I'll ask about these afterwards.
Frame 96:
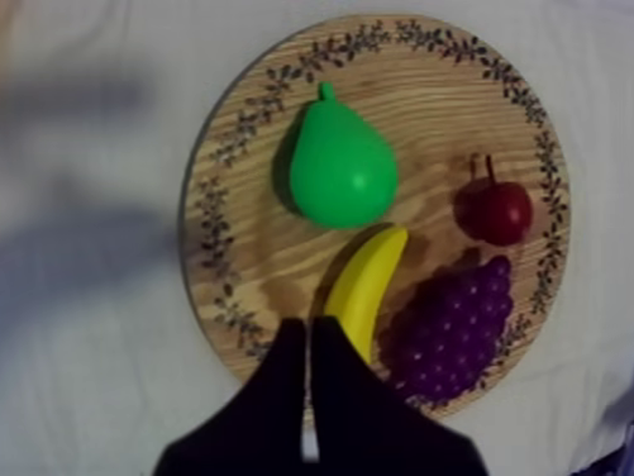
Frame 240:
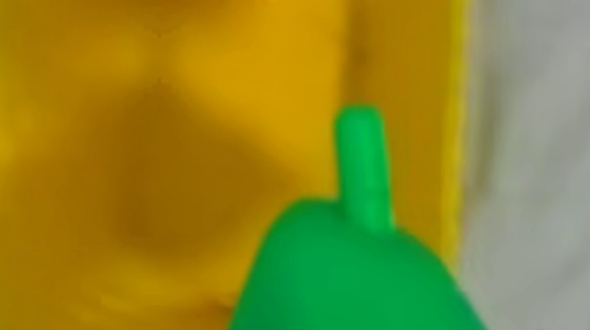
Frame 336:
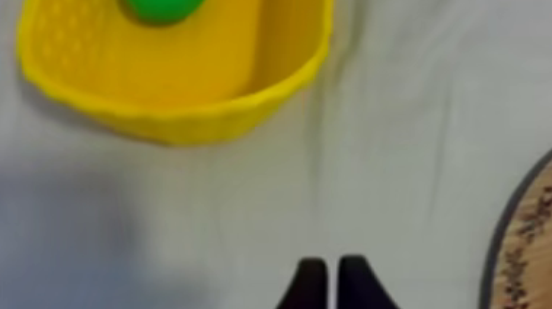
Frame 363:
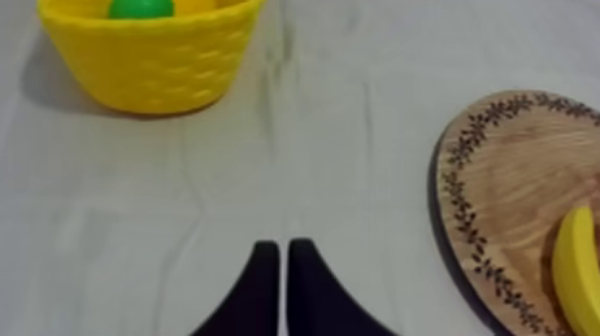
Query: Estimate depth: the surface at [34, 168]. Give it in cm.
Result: 40.3
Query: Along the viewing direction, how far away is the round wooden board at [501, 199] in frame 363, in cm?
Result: 43.5
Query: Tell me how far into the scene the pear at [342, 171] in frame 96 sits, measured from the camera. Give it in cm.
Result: 30.1
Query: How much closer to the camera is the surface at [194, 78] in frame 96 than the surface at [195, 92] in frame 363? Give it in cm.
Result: 10.9
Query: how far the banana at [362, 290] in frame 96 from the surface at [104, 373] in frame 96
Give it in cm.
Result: 19.7
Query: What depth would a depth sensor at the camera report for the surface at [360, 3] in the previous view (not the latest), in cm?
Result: 46.5
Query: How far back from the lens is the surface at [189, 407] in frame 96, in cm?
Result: 34.3
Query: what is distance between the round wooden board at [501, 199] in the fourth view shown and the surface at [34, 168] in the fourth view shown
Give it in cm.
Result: 42.3
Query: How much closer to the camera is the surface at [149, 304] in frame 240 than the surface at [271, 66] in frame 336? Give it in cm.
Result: 8.7
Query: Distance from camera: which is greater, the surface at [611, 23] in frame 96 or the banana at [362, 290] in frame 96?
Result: surface at [611, 23] in frame 96
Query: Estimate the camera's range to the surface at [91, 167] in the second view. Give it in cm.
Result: 34.5
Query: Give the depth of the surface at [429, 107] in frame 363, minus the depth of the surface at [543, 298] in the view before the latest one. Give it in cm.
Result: 10.7
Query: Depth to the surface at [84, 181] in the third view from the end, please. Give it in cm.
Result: 34.1
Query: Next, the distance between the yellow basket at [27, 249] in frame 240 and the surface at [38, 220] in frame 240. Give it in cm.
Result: 1.7
